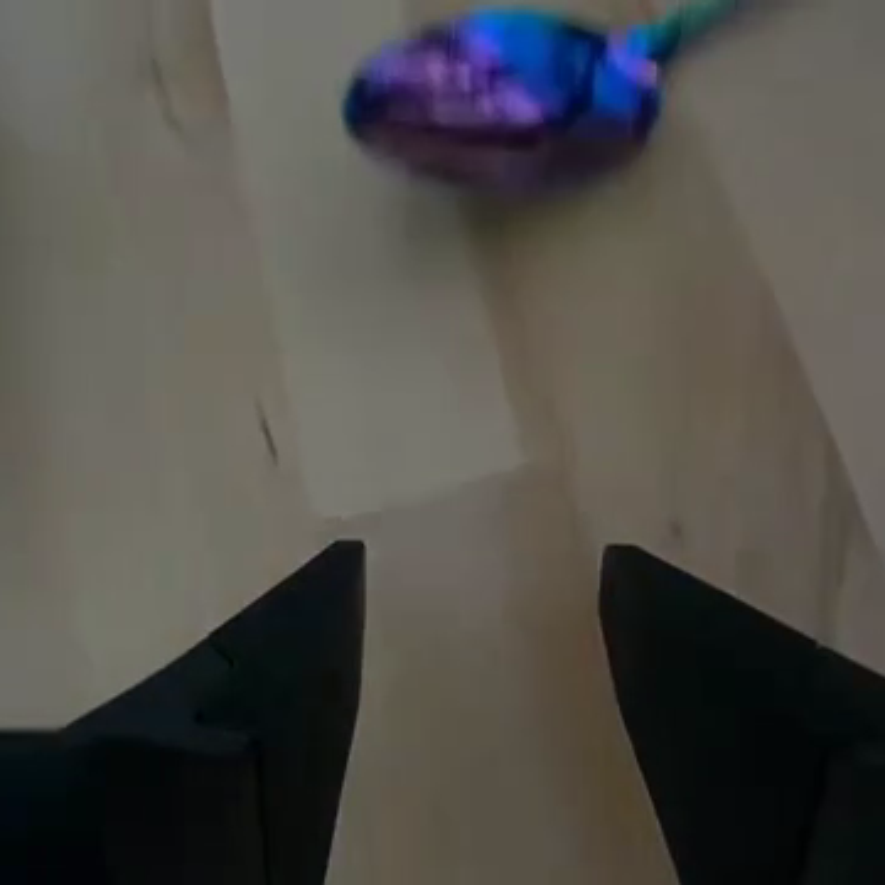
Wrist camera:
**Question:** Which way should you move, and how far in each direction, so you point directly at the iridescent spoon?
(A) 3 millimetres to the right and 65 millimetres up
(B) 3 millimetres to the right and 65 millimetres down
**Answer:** A

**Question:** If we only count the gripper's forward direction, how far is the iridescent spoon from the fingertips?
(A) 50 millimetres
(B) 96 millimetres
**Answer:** A

